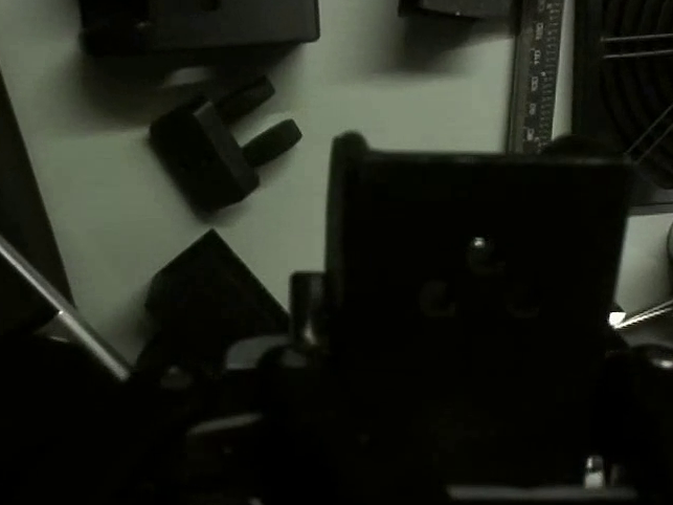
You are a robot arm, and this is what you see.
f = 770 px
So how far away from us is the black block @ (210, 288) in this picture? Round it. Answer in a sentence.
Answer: The camera sees the black block @ (210, 288) at a depth of 28 centimeters.
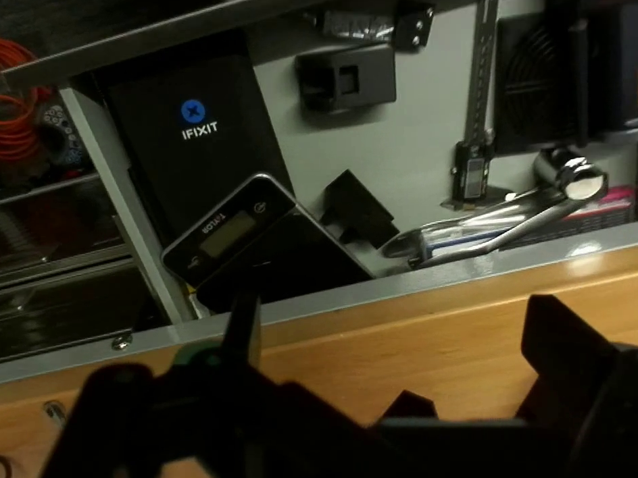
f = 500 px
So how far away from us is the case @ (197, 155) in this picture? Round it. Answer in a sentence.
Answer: The camera sees the case @ (197, 155) at a depth of 46 centimeters.
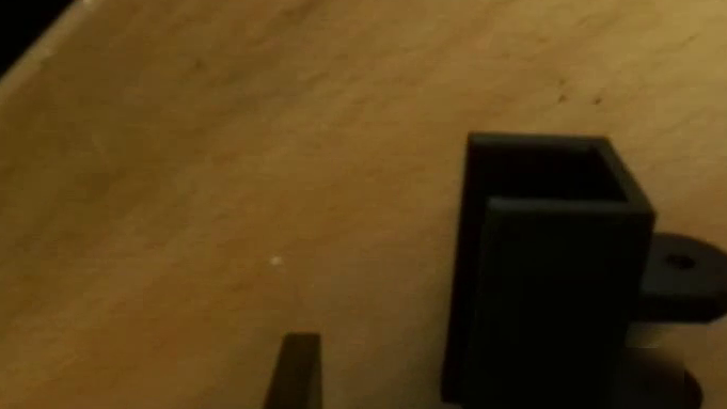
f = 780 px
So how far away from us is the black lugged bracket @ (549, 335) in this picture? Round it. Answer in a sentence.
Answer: The camera sees the black lugged bracket @ (549, 335) at a depth of 15 centimeters.
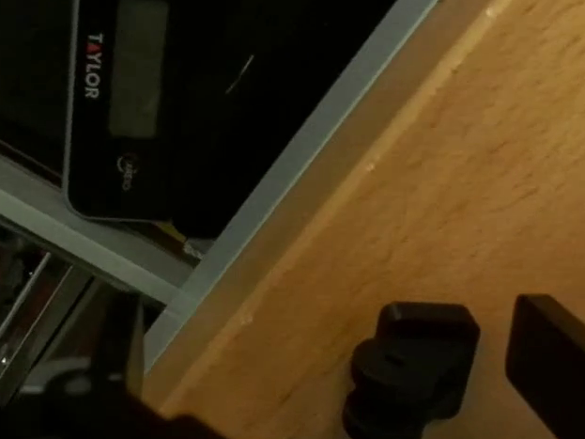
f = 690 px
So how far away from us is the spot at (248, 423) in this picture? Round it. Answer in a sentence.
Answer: The camera sees the spot at (248, 423) at a depth of 25 centimeters.
